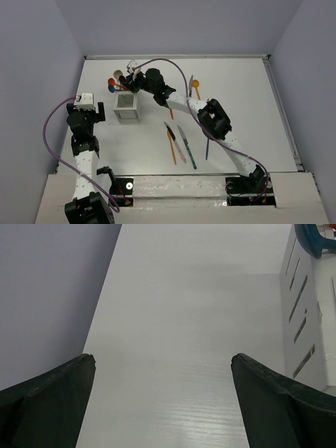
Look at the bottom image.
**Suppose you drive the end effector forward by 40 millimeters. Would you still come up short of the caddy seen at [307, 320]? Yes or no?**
Yes.

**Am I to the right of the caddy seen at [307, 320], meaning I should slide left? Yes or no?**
No.

